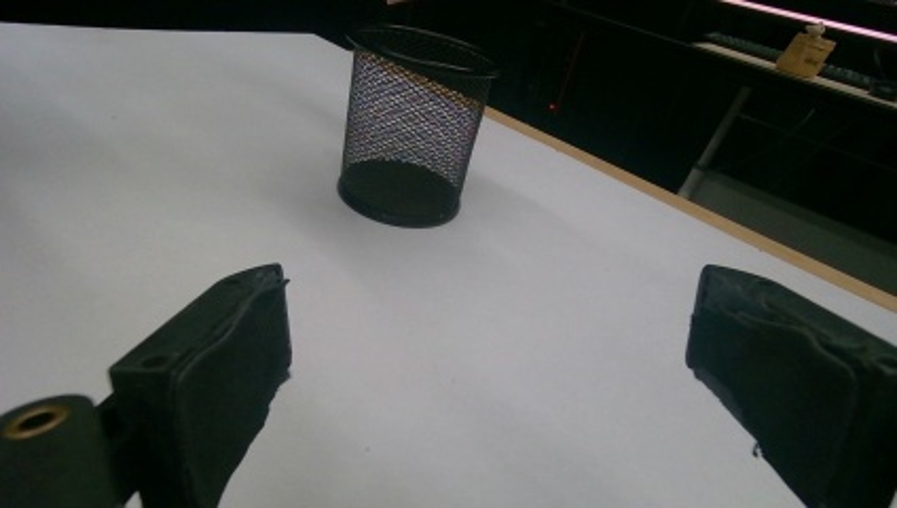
Width-wise, the cup comes in at 7.5cm.
Physically, the cup is about 12.7cm in length.
